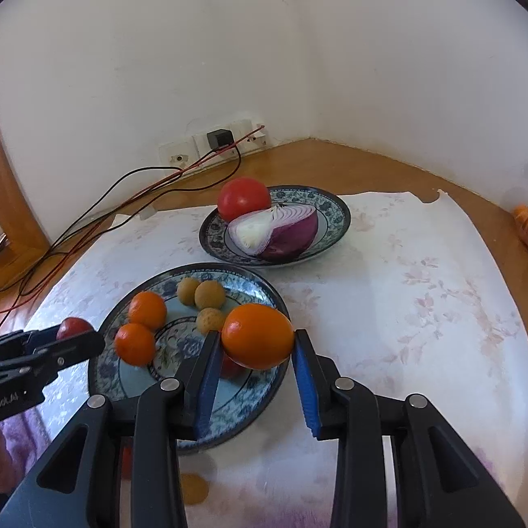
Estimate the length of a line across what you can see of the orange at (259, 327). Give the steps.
Actual size ≈ 3.0 cm
Endpoints: (250, 368), (265, 305)
Size in pixels = √((265 - 250)² + (368 - 305)²) = 65 px
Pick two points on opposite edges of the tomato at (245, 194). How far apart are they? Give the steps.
Actual size ≈ 6.3 cm
Endpoints: (217, 205), (266, 188)
Size in pixels = √((266 - 217)² + (205 - 188)²) = 52 px
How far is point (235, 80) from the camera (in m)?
0.462
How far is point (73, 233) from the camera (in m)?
0.461
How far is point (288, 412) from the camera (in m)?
0.142
